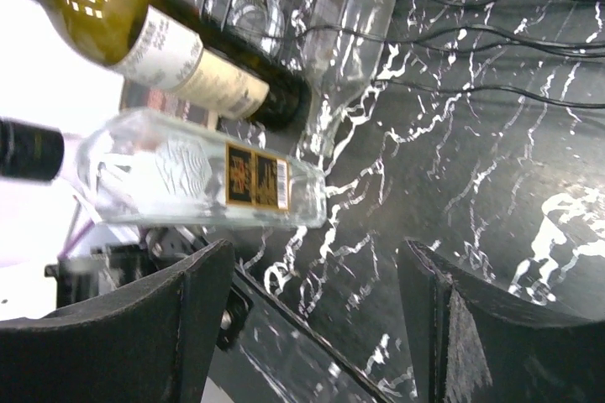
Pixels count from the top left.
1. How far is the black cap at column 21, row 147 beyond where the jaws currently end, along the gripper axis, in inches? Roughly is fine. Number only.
2
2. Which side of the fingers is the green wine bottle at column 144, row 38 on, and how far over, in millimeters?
119 to the left
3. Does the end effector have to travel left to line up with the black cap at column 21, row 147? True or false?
true
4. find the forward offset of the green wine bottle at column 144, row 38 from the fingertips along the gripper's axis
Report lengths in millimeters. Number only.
162
